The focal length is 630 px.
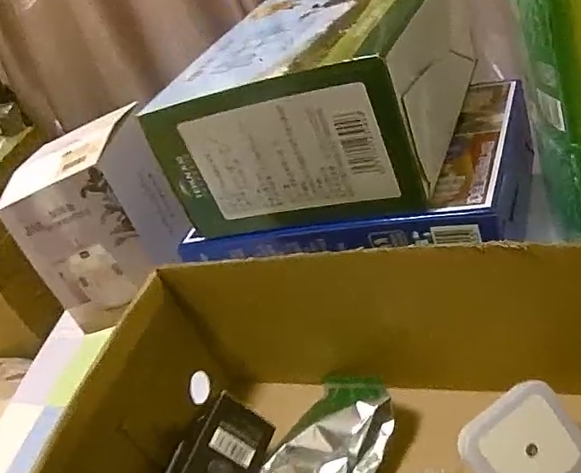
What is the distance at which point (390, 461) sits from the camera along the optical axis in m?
0.40

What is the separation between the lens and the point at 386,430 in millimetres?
390

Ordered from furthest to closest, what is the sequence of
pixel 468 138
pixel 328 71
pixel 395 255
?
pixel 468 138 > pixel 328 71 > pixel 395 255

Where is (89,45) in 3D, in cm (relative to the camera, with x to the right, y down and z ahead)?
(-57.9, -55.1, 168.7)

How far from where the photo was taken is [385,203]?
1.490ft

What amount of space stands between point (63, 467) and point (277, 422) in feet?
0.56

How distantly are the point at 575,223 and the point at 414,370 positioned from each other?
0.16 meters

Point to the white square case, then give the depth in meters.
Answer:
(525, 450), 0.316 meters

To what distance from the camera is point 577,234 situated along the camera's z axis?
431mm

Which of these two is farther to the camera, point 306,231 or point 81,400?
point 306,231

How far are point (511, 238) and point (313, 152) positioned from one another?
0.530ft

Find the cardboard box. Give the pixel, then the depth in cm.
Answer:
(402, 293), 37.6 cm

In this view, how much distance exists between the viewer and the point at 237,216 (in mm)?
512

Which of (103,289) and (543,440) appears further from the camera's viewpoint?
(103,289)

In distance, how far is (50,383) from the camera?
64.3cm

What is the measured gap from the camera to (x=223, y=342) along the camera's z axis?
481mm

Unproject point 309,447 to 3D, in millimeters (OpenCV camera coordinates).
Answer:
(10, 131, 385)

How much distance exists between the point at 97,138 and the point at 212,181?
166 millimetres

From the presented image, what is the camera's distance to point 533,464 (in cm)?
31.4

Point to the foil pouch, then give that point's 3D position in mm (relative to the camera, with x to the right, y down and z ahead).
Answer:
(325,471), at (19, 145, 375)
